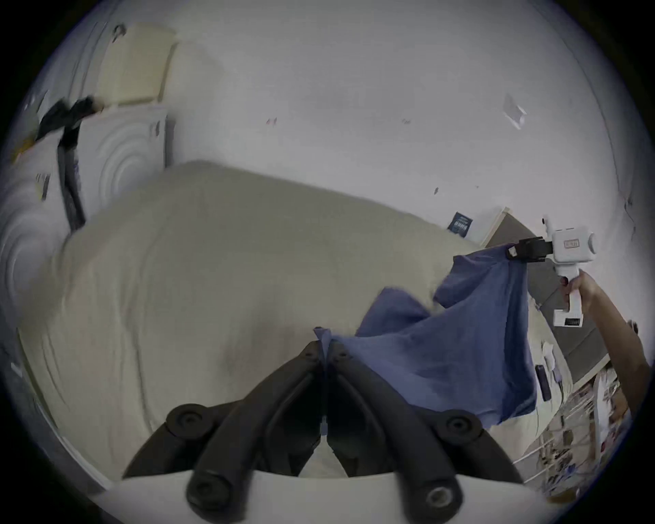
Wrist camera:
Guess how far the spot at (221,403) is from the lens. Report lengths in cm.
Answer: 18.1 centimetres.
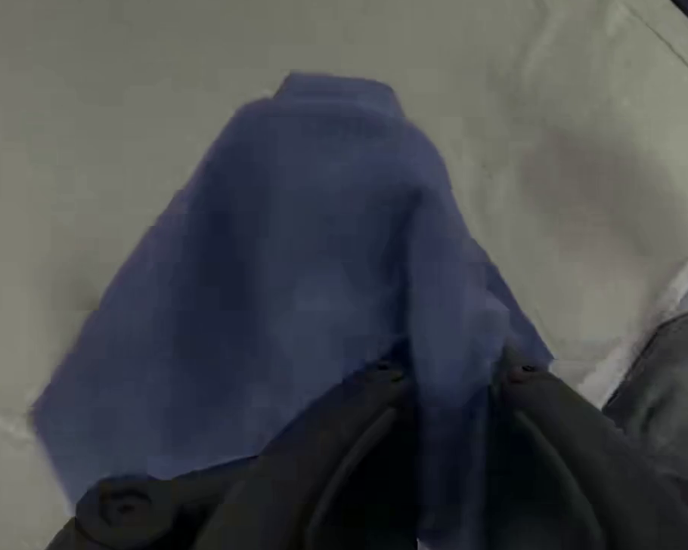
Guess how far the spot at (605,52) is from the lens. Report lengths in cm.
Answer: 29.6 centimetres.
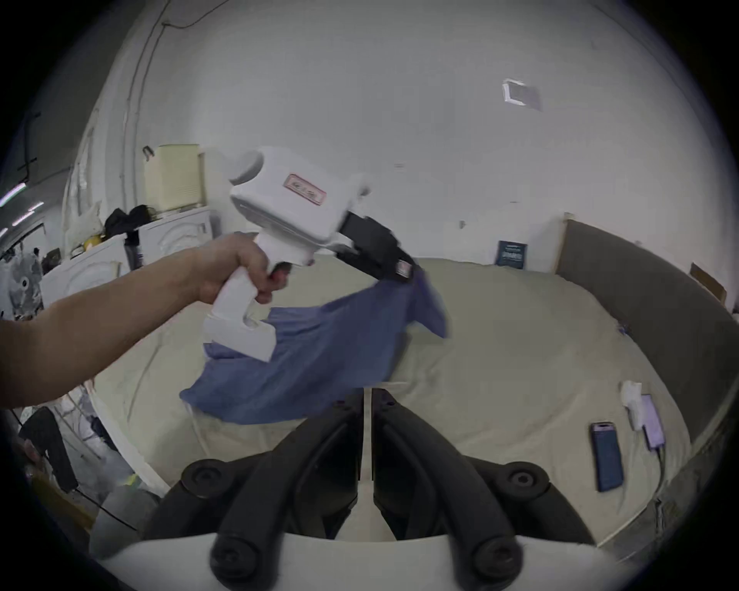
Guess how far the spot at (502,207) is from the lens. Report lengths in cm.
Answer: 94.1 centimetres.
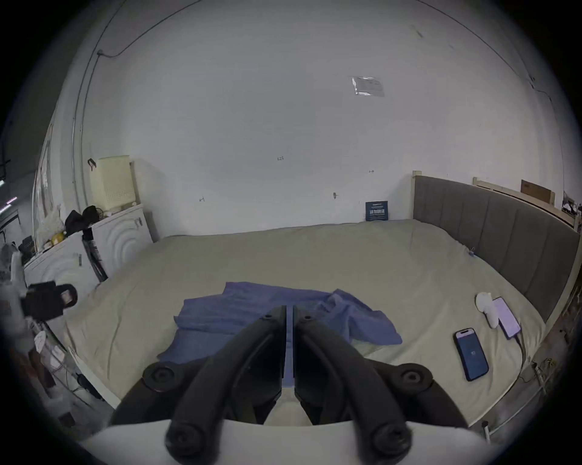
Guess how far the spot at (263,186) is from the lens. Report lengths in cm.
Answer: 113.8 centimetres.
